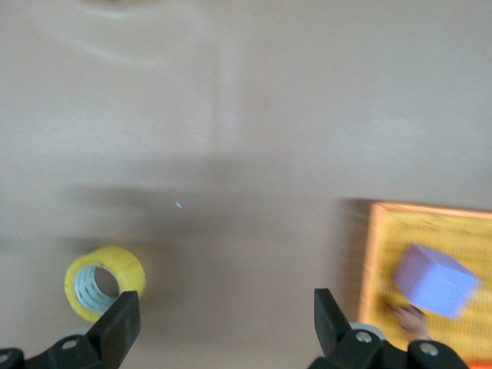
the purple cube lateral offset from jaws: right by 0.245m
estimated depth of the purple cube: 0.361m
